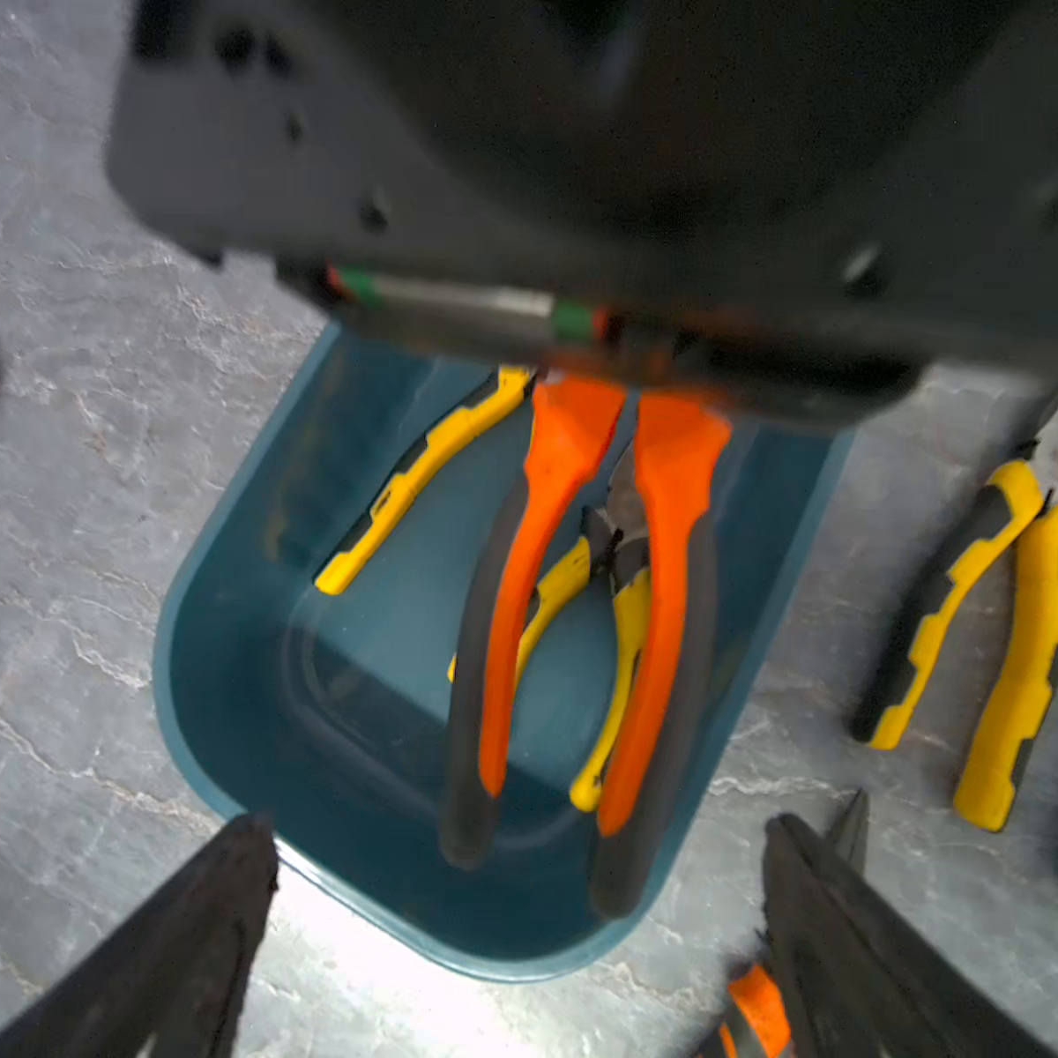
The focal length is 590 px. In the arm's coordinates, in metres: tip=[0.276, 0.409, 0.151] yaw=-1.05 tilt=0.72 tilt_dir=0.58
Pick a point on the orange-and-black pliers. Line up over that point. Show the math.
Orange-and-black pliers: at (674, 648)
Spot straight below the gripper: (524, 751)
Error right in the image ≈ 0.033 m
Error up in the image ≈ 0.031 m
Image right, in the arm's axes = (cos(yaw), sin(yaw)) = (cos(-1.05), sin(-1.05)) = (0.498, -0.867)
Image up, in the arm's axes = (-sin(yaw), cos(yaw)) = (0.867, 0.498)
Move = error right · image right + error up · image up = 0.033 · (0.498, -0.867) + 0.031 · (0.867, 0.498) = (0.043, -0.013) m
Goal = tip + move = (0.276, 0.409) + (0.043, -0.013) = (0.319, 0.396) m
Length of the move = √(0.043² + (-0.013)²) = 0.045 m
Lined up already (within 0.02 m)? 0.045 ≥ 0.02, so no
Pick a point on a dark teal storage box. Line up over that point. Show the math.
Dark teal storage box: at (299, 681)
Spot straight below the gripper: (524, 751)
Error right in the image ≈ -0.088 m
Error up in the image ≈ 0.023 m
Image right, in the arm's axes = (cos(yaw), sin(yaw)) = (cos(-1.05), sin(-1.05)) = (0.498, -0.867)
Image up, in the arm's axes = (-sin(yaw), cos(yaw)) = (0.867, 0.498)
Move = error right · image right + error up · image up = -0.088 · (0.498, -0.867) + 0.023 · (0.867, 0.498) = (-0.024, 0.088) m
Goal = tip + move = (0.276, 0.409) + (-0.024, 0.088) = (0.252, 0.497) m
Length of the move = √((-0.024)² + 0.088²) = 0.091 m
Lined up already (within 0.02 m)? 0.091 ≥ 0.02, so no
